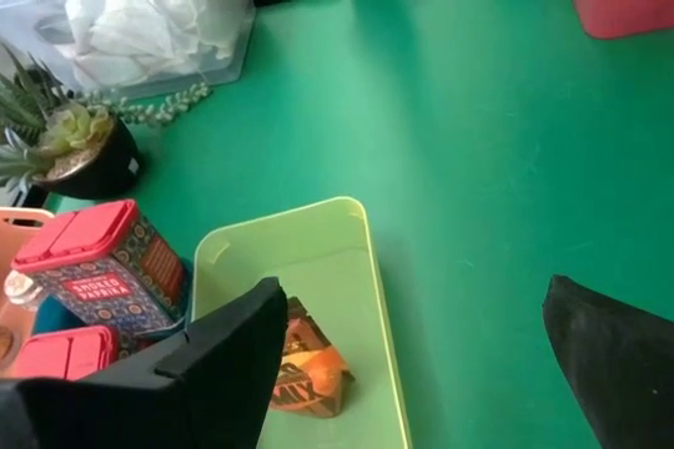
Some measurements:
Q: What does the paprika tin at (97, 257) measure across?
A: A grasp on the paprika tin at (97, 257) requires a jaw opening of about 9.9 cm.
